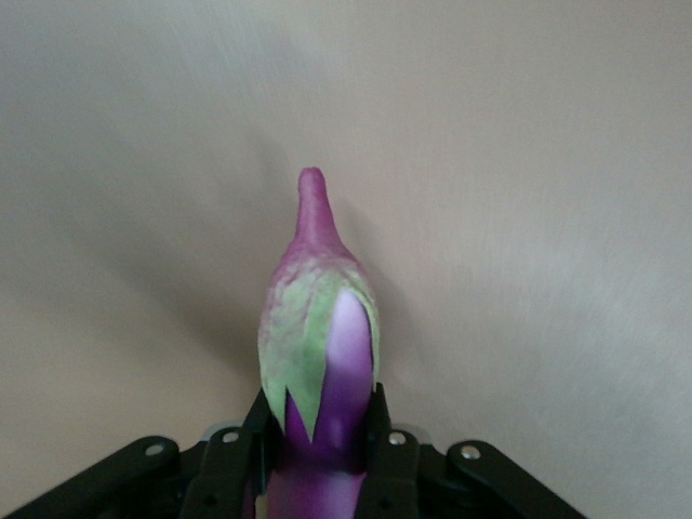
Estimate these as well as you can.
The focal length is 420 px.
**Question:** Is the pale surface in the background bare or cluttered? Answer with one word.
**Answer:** Bare

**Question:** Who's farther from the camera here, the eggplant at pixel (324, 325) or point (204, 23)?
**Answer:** point (204, 23)

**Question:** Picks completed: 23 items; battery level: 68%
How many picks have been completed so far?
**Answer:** So far, 23 items have been picked.

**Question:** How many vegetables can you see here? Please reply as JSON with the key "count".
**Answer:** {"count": 1}

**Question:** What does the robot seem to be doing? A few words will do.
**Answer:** Gripping an eggplant

